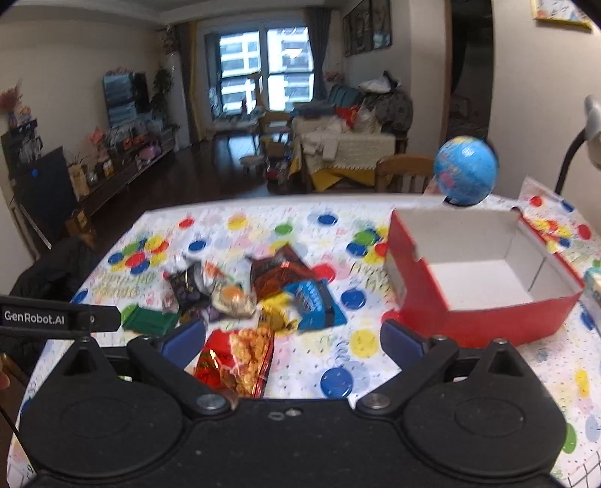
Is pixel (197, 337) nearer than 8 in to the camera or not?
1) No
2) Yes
2
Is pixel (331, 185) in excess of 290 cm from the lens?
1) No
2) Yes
1
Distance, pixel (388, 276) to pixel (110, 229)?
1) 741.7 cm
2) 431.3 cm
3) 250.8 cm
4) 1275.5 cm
3
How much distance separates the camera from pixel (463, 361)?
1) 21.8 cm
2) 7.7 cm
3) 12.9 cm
2
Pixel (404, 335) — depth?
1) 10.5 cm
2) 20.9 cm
1
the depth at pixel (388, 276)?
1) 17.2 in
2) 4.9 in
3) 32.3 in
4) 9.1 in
1
